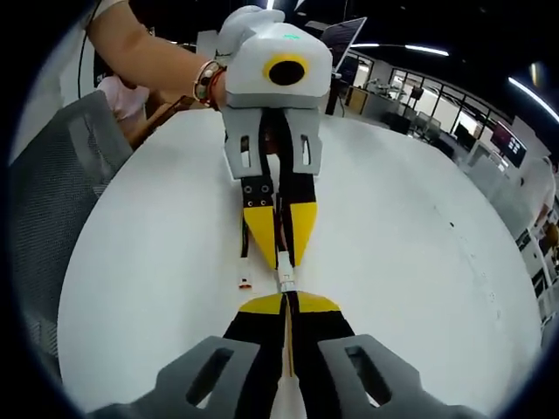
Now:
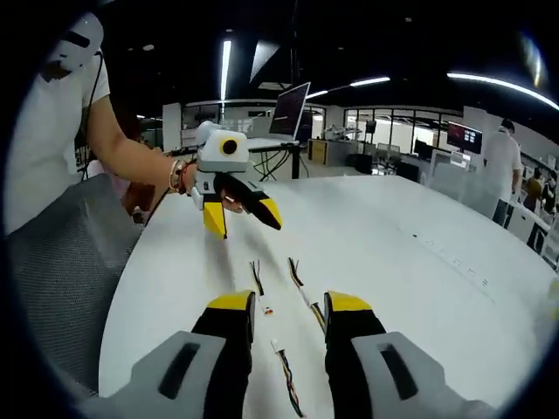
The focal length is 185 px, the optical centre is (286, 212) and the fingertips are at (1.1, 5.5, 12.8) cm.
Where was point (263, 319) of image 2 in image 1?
[237, 293]
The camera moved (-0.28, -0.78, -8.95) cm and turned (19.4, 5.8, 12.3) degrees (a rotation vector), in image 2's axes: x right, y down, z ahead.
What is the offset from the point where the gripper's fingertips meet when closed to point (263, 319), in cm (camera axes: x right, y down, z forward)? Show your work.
Same point in image 1: (237, 293)
Lens distortion: large, but it has little effect on this depth
Without the rotation = (237, 293) rotated by (-19.4, -5.8, -12.3) degrees = (232, 404)
Parallax in y = 404 - 319 = 85 px
Pixels from centre = 404 - 212 = 192 px
Depth = (focal length * move down - pixels from centre * move ahead) / parallax = (185 * (-0.78) - 192 * (-8.95)) / 85 = (-144.3 - (-1718.4)) / 85 = 1574.1 / 85 = 18.5 cm
Right of the camera: about -2.6 cm
Down from the camera: about 12.2 cm
From the fingertips = (right, down, depth) - fingertips = (-2.6, 12.2, 18.5) - (1.1, 5.5, 12.8) = (-3.7, 6.7, 5.7) cm
Between the fingers? no
